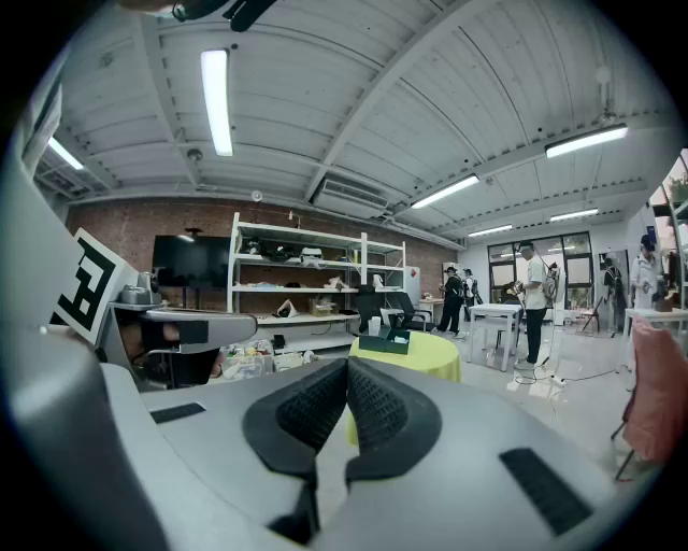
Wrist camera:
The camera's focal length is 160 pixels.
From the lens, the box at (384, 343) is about 0.844 m away.
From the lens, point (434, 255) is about 5.191 m away.
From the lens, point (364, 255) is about 2.890 m away.
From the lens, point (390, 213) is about 3.622 m away.
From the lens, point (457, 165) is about 2.041 m away.
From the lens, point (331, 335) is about 3.065 m away.
